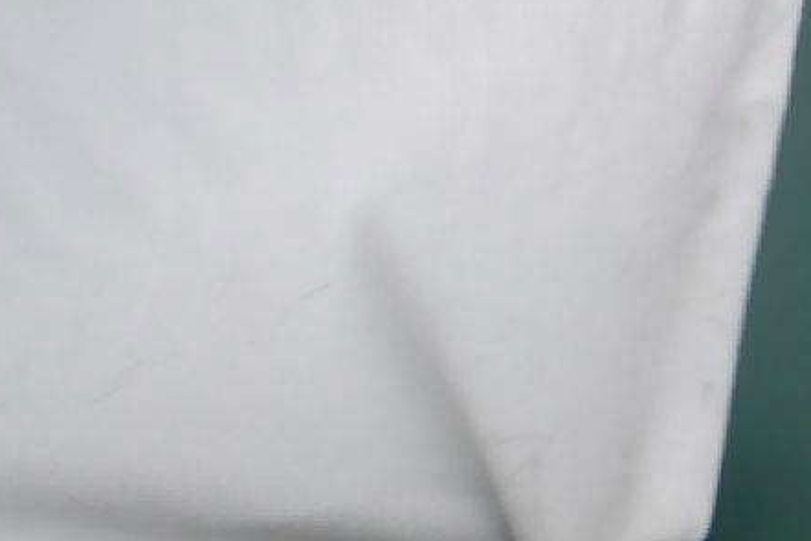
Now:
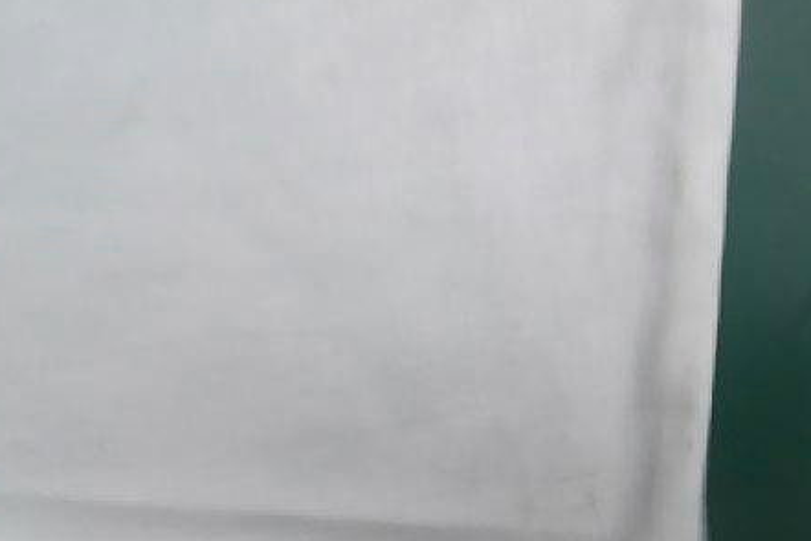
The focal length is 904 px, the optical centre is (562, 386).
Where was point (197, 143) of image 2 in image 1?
out of view
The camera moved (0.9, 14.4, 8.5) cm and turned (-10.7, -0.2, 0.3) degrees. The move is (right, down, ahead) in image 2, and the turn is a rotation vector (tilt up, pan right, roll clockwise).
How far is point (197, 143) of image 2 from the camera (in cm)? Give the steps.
Match in image 1: out of view, so can't triangulate
Depth ≈ 17.7 cm
